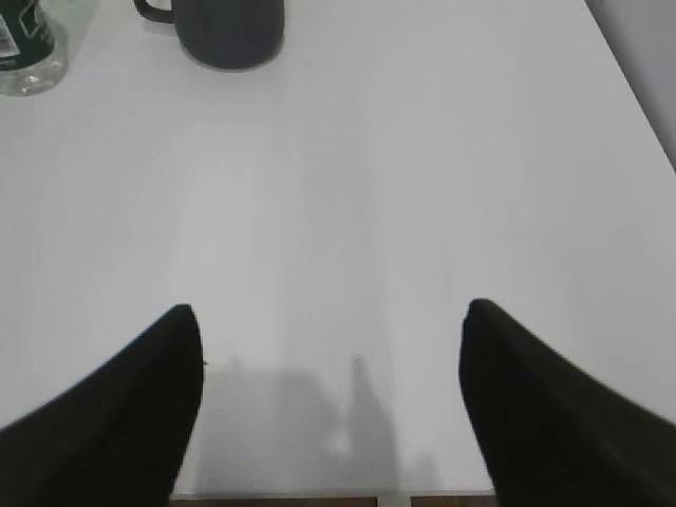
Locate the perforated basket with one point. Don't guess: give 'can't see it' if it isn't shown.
can't see it
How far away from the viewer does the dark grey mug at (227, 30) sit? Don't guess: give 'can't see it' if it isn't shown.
approximately 382 mm
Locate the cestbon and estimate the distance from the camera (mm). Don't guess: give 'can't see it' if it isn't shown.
(25, 48), 361 mm
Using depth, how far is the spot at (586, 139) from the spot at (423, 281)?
approximately 187 mm
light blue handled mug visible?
no
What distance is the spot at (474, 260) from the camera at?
approximately 332 mm
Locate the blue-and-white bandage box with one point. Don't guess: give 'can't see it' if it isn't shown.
can't see it
